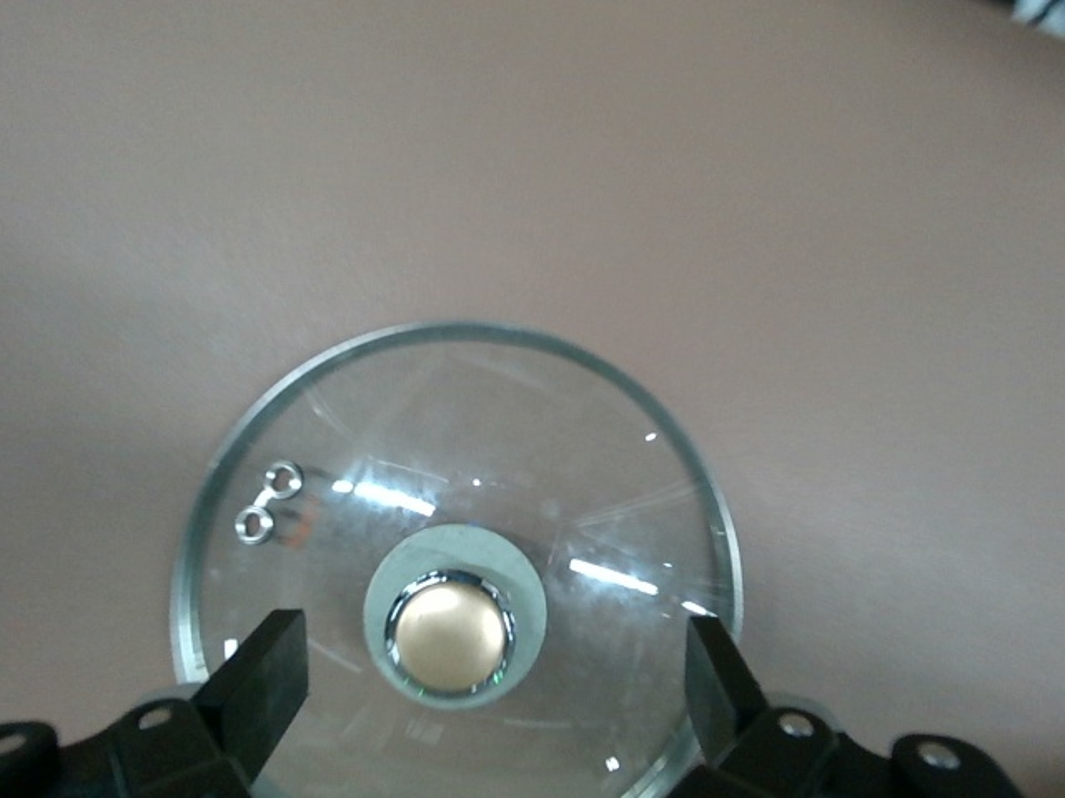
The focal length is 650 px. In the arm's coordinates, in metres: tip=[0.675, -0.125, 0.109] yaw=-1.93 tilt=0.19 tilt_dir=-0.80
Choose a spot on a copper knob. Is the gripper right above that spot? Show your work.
Copper knob: at (450, 632)
Where the gripper would land: (494, 601)
Gap right in the image ≈ -0.016 m
Gap up in the image ≈ -0.009 m
Image right, in the arm's axes = (cos(yaw), sin(yaw)) = (cos(-1.93), sin(-1.93)) = (-0.352, -0.936)
Image up, in the arm's axes = (-sin(yaw), cos(yaw)) = (0.936, -0.352)
Move = gap right · image right + gap up · image up = -0.016 · (-0.352, -0.936) + (-0.009) · (0.936, -0.352) = (-0.003, 0.018) m
Goal = tip + move = (0.675, -0.125) + (-0.003, 0.018) = (0.672, -0.107) m
Length of the move = √((-0.003)² + 0.018²) = 0.018 m
Lined up (within 0.02 m)? 0.018 < 0.02, so yes
